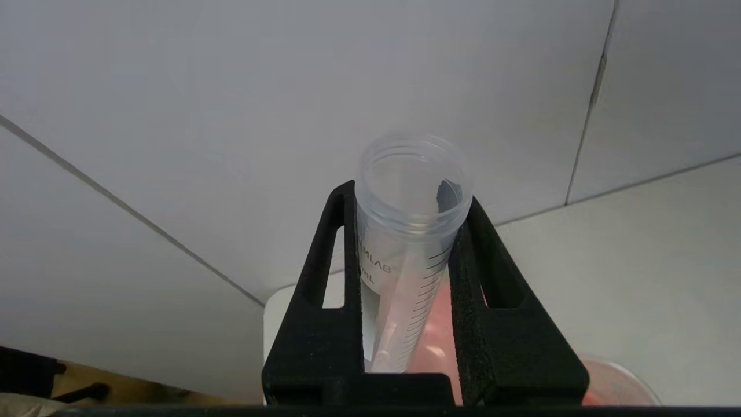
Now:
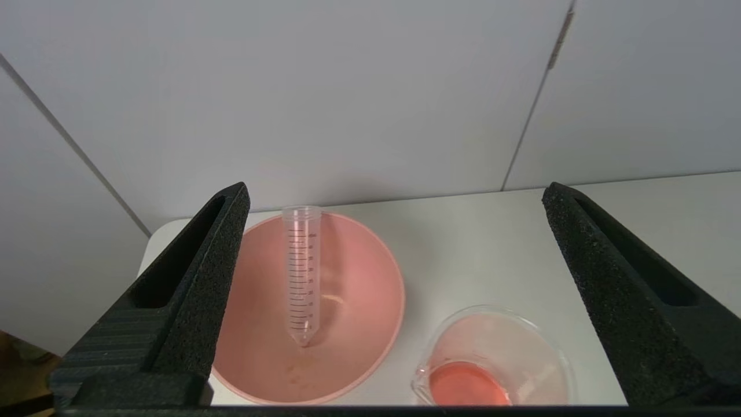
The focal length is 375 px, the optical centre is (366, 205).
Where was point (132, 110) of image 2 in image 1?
[237, 227]
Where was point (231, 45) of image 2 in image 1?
[307, 166]
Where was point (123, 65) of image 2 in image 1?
[227, 200]
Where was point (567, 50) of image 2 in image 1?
[608, 87]
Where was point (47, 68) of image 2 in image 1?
[174, 216]
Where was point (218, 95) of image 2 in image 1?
[301, 200]
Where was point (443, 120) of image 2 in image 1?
[498, 168]
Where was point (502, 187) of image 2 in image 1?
[566, 201]
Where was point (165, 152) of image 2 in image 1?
[266, 247]
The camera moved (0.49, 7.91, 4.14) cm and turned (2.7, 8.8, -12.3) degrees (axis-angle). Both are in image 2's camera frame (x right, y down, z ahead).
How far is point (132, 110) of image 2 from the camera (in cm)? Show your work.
Match in image 1: (237, 227)
Lens distortion: small
Without the rotation = (237, 227) rotated by (-2.7, -8.8, 12.3) degrees = (165, 210)
Shift in y = 210 - 110 = 100 px
Pixels from centre = 210 - 205 = 5 px
Depth = (focal length × move down - pixels from centre × move ahead) / shift = (375 × 7.91 - 5 × 4.14) / 100 = (2966.25 - 20.7) / 100 = 2945.55 / 100 = 29.5 cm
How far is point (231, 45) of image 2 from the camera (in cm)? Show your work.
Match in image 1: (307, 166)
Lens distortion: small
Without the rotation = (307, 166) rotated by (-2.7, -8.8, 12.3) degrees = (255, 164)
Shift in y = 164 - 45 = 119 px
Pixels from centre = 164 - 205 = -41 px
Depth = (focal length × move down - pixels from centre × move ahead) / shift = (375 × 7.91 - (-41) × 4.14) / 119 = (2966.25 - (-169.74)) / 119 = 3135.99 / 119 = 26.4 cm
